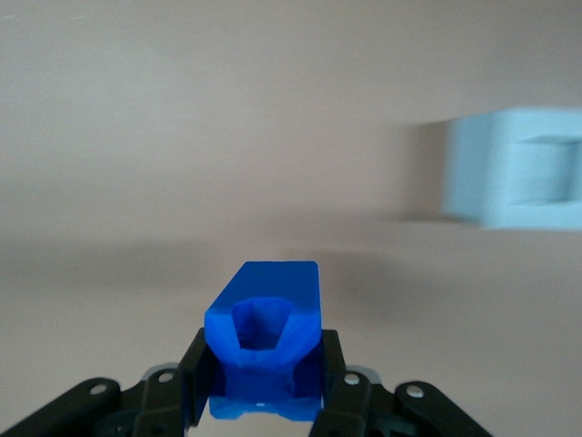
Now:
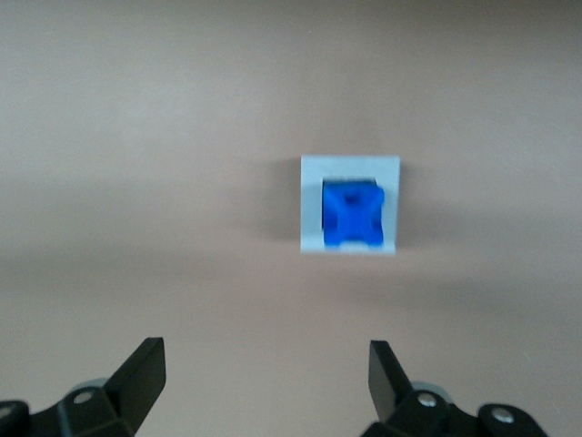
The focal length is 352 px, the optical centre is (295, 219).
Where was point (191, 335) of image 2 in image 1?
hidden
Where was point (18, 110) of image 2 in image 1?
[66, 32]
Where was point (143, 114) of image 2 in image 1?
[246, 45]
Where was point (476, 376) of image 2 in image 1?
out of view
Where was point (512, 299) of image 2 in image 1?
out of view
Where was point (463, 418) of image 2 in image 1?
on the gripper
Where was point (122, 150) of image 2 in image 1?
[213, 93]
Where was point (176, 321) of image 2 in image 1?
hidden
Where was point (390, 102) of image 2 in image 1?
[553, 46]
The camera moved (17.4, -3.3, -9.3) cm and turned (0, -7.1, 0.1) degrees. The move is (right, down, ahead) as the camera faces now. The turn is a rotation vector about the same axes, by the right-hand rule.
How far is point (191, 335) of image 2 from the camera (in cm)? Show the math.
In image 1: hidden, so can't triangulate
Depth by eye ≈ 45.0 cm
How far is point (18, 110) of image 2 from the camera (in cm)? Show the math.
In image 1: (66, 32)
Lens distortion: small
Without the rotation = (66, 32) rotated by (0, 7.1, -0.1) degrees = (123, 45)
Disparity in x = 123 − 18 = 105 px
Pixels from centre = 123 − 295 = -172 px
Depth = (focal length × move right − pixels from centre × move ahead) / disparity = (352 × 17.4 − (-172) × (-9.3)) / 105 = (6124.8 − 1599.6) / 105 = 4525.2 / 105 = 43.1 cm
